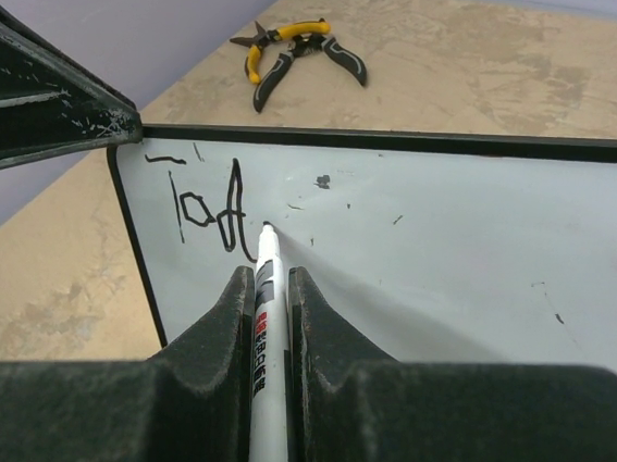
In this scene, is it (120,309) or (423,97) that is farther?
(423,97)

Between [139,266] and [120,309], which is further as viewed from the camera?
[120,309]

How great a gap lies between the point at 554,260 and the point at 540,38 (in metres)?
0.419

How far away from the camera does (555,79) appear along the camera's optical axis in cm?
44.6

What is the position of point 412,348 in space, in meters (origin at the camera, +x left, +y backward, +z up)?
(-0.042, -0.198, -0.048)

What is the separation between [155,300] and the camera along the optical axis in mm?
262

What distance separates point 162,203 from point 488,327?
0.152 m

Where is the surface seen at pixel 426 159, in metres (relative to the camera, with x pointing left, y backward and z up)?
(-0.038, -0.156, 0.023)

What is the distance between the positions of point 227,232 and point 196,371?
13.4 centimetres

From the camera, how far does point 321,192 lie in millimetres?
181

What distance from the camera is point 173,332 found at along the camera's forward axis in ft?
0.881

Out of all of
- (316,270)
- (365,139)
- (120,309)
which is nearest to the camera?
(365,139)

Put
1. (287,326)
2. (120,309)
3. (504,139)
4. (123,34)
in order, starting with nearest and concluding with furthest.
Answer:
(287,326) → (504,139) → (120,309) → (123,34)

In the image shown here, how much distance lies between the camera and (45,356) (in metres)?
0.408

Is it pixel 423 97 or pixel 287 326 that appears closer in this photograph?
pixel 287 326

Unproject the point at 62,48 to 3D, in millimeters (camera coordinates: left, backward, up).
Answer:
(288, -530, 214)

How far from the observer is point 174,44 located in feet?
2.049

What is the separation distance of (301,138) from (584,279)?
10.4 centimetres

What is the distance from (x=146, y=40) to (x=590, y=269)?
59.5 cm

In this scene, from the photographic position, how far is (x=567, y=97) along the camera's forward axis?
0.430m

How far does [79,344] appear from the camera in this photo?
1.333 ft

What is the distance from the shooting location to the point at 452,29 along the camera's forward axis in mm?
534

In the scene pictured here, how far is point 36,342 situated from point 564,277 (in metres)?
0.435
